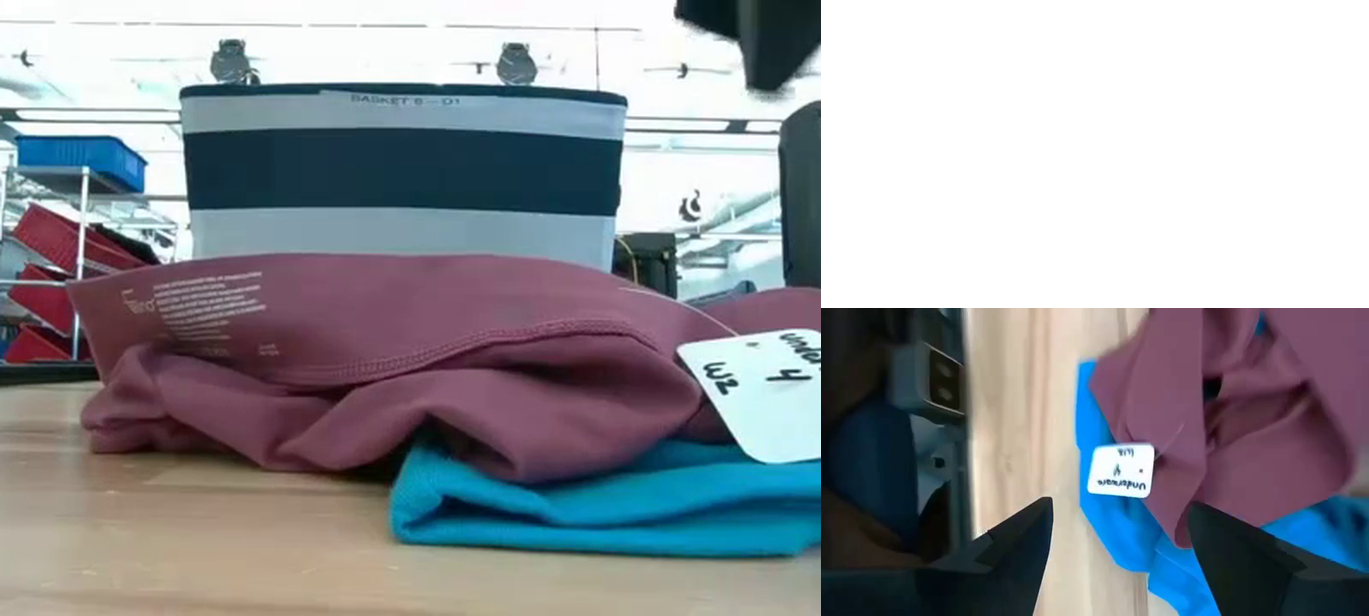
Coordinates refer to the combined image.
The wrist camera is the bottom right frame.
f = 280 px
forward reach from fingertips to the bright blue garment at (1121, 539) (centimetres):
7.3
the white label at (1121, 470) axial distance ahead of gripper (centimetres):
7.3
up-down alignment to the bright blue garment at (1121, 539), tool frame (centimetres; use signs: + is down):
+6.6
